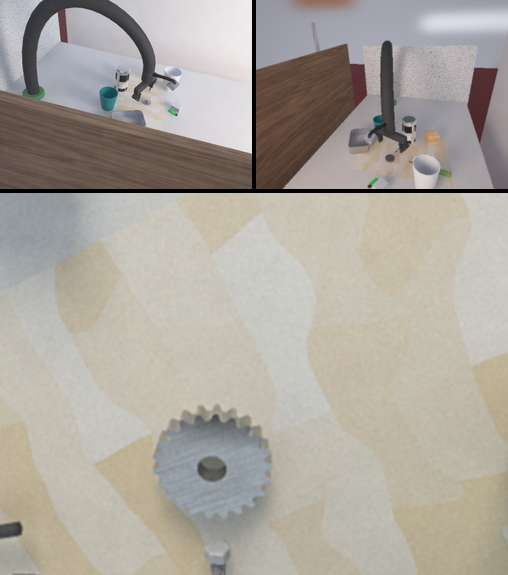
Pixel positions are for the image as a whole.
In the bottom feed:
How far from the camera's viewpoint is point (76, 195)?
144mm

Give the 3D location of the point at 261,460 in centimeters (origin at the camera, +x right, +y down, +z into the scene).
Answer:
(0.2, 2.7, 16.6)

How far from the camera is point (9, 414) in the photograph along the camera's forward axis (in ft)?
0.548

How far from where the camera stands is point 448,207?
0.148m

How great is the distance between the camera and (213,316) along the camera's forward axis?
15.7 cm

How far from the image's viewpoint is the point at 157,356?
161 mm

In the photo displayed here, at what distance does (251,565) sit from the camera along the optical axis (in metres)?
0.193

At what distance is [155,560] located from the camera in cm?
19.2

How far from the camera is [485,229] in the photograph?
0.151 metres

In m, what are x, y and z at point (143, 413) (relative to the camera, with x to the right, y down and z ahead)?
(-0.040, 0.011, 0.168)

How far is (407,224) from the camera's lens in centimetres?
15.0
